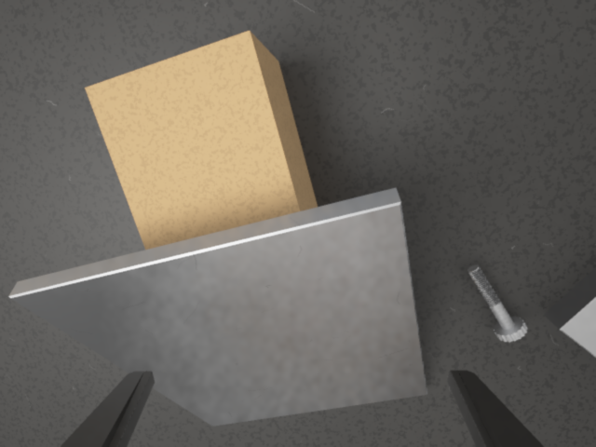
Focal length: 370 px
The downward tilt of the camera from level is 75 deg.
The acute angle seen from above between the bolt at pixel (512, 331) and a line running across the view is 56 deg.
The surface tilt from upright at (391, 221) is 57 deg.
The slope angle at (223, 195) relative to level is 0 deg.
